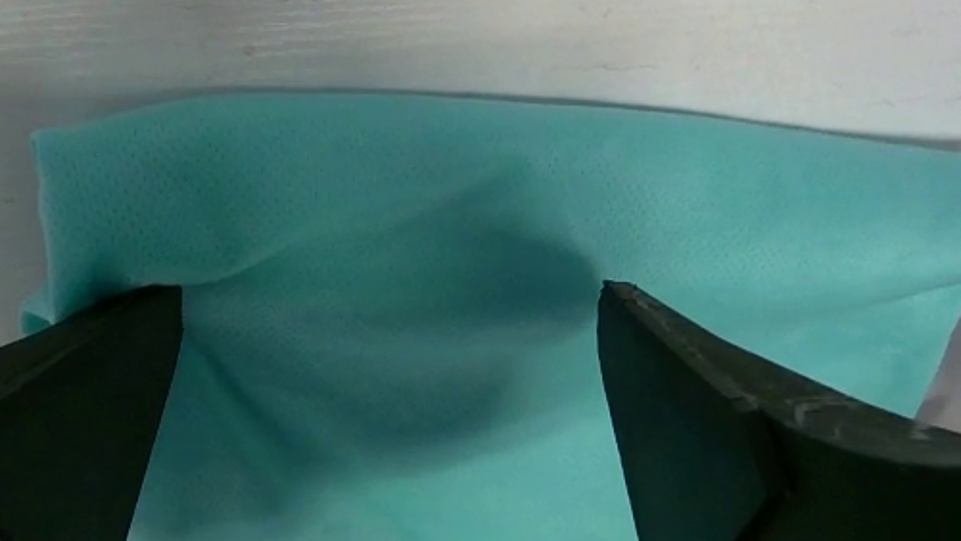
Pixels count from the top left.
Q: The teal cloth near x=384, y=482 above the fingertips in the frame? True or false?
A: False
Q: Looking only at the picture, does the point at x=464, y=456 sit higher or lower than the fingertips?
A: Lower
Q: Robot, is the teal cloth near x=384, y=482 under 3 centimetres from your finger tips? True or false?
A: False
